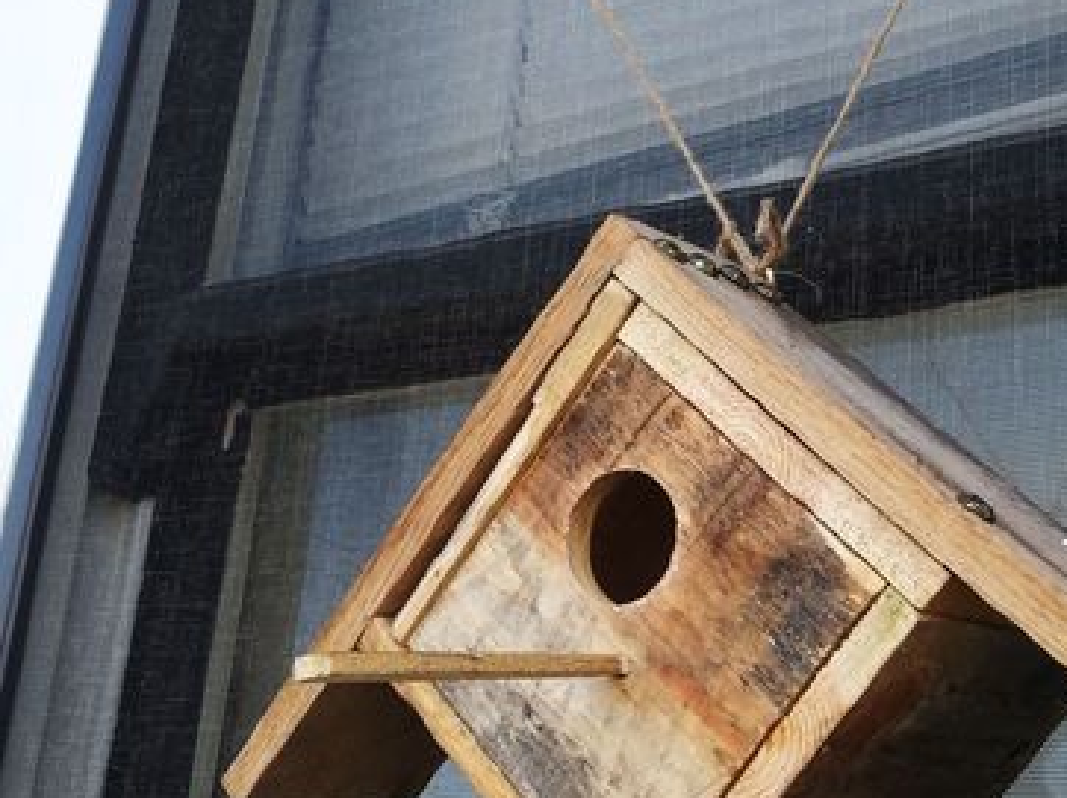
Comparing the circular entrance hole @ column 623, row 534 with the birdhouse @ column 729, row 634, the object at greater depth is the circular entrance hole.
The photo places the pitched roof @ column 870, row 466 at a depth of 0.608 m.
The side wall of birdhouse @ column 856, row 796 sits 0.650 m from the camera.
The surface at column 434, row 628 appears at a camera distance of 0.688 m.
The camera is separated from the surface at column 588, row 755 by 0.647 m.
